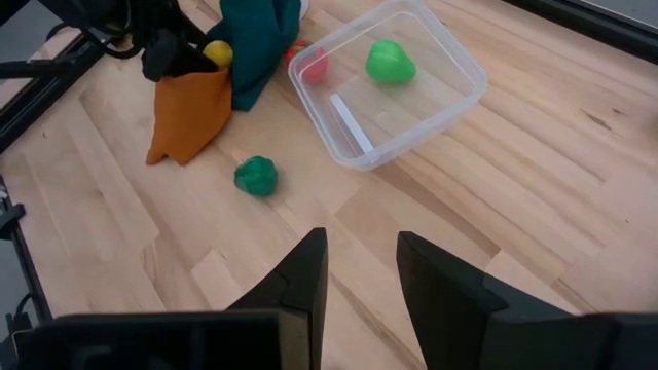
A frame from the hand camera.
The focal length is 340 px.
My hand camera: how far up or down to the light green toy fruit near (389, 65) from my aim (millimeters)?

54 up

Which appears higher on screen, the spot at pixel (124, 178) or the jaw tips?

the spot at pixel (124, 178)

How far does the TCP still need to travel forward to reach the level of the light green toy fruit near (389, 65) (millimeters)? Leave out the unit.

321

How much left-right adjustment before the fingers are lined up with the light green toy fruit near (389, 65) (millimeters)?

60 right

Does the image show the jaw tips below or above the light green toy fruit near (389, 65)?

below

